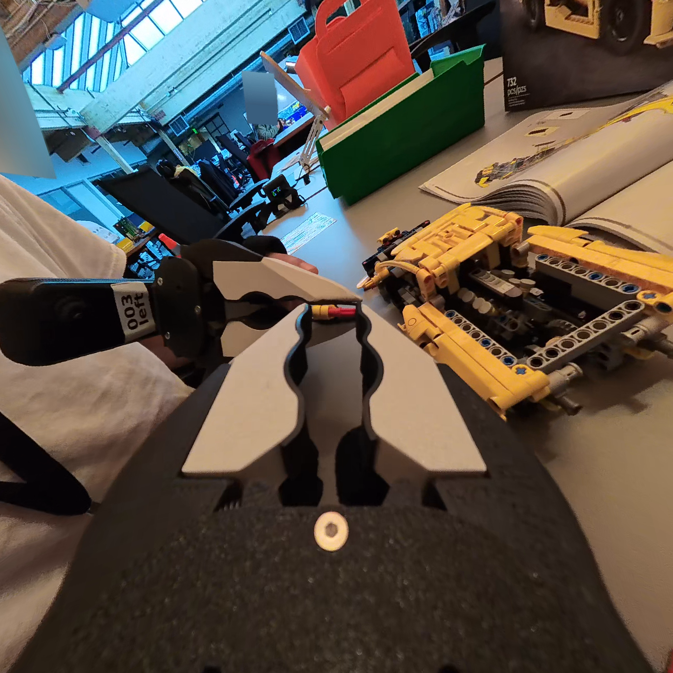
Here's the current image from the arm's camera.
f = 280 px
### What's the distance to the yellow model @ x=473, y=291 from the camera position?
~19.4 cm

### What distance is the point at x=571, y=169 from the camera at?
~22.1 cm

### The point at x=353, y=335 is less than 10 cm from camera, true?
nope

### Camera distance of the point at x=233, y=427?
~7.3 cm

### Which one's further back, the point at x=60, y=101 or the point at x=488, y=178?
the point at x=60, y=101

